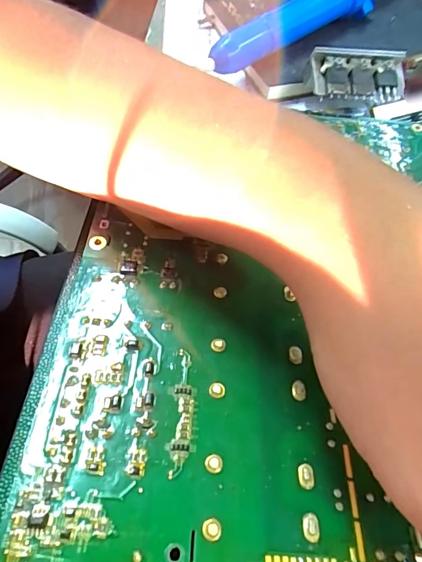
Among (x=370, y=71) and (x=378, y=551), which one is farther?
(x=370, y=71)

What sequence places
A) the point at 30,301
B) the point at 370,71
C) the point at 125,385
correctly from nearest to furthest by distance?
the point at 125,385 < the point at 370,71 < the point at 30,301

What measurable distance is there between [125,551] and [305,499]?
0.055 meters

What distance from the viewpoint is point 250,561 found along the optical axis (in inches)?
4.32

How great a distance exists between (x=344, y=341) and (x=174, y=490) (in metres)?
0.072

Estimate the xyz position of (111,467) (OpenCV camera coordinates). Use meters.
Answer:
(-0.031, 0.058, 0.121)

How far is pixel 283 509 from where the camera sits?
11.9 cm

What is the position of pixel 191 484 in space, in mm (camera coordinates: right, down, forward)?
(-6, 63, 120)

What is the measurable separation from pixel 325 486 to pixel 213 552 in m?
0.040

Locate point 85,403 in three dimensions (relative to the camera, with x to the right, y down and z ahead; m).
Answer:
(-0.043, 0.041, 0.131)

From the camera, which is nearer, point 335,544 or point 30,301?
point 335,544

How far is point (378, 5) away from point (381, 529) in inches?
17.00

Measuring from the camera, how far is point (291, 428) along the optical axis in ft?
0.436

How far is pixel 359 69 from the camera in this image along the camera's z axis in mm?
274

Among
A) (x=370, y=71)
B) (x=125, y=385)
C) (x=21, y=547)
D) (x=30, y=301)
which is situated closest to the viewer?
(x=21, y=547)

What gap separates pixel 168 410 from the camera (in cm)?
13.3

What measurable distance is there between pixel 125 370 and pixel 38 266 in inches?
13.98

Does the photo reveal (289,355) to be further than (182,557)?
Yes

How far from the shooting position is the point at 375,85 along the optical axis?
277 millimetres

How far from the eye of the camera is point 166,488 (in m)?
0.119

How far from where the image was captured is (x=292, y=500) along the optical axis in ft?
0.394

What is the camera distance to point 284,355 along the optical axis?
5.88 inches

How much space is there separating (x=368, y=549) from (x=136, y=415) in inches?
3.18
